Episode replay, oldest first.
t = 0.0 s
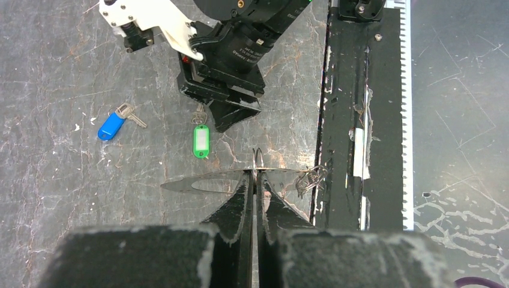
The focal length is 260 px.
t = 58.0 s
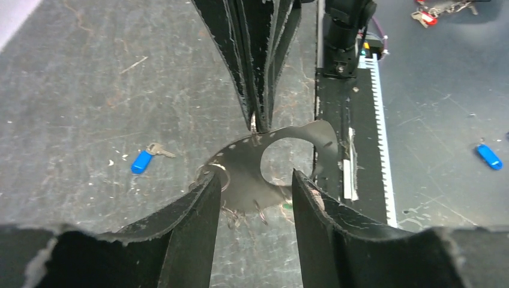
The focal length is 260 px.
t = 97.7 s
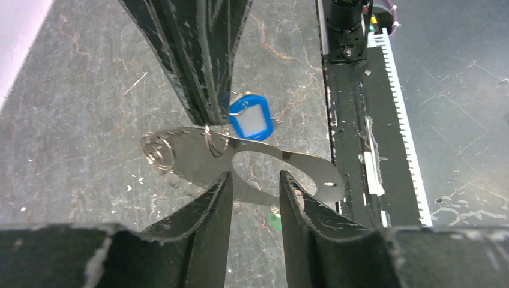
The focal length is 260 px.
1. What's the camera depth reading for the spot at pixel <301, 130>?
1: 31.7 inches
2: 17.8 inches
2: 17.8 inches
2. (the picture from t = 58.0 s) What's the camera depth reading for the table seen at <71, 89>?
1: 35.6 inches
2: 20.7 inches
2: 20.7 inches
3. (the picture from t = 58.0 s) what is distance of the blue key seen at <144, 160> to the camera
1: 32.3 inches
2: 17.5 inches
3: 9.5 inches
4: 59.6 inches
2: 17.5 inches
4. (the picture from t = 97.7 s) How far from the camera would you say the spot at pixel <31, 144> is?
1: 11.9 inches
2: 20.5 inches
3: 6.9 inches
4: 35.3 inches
2: 20.5 inches
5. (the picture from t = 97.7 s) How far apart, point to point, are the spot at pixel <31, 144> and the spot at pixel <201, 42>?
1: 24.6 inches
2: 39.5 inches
1: 24.6 inches
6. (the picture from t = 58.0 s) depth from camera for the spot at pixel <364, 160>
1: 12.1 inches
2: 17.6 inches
2: 17.6 inches
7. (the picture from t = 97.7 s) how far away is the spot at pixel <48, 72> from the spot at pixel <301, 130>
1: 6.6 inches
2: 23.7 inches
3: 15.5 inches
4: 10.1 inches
2: 23.7 inches
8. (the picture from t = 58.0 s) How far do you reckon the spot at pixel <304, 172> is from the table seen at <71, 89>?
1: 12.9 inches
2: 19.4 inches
2: 19.4 inches
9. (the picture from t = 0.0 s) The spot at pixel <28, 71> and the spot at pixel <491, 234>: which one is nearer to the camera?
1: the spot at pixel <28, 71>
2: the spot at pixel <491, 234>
2: the spot at pixel <491, 234>
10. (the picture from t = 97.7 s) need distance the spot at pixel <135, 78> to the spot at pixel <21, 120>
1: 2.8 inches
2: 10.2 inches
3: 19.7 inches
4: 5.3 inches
2: 10.2 inches
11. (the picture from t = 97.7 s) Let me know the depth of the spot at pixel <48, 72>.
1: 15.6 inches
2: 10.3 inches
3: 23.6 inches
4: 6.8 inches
3: 23.6 inches
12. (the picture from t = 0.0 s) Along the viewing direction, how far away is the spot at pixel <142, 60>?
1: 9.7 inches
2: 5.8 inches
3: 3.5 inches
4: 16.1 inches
4: 16.1 inches
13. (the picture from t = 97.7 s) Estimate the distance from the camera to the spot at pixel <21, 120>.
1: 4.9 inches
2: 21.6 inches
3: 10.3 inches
2: 21.6 inches
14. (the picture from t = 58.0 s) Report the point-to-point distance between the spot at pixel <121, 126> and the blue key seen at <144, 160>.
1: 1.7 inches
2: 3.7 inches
2: 3.7 inches
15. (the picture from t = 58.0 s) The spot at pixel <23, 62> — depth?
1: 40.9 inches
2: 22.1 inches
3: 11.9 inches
2: 22.1 inches
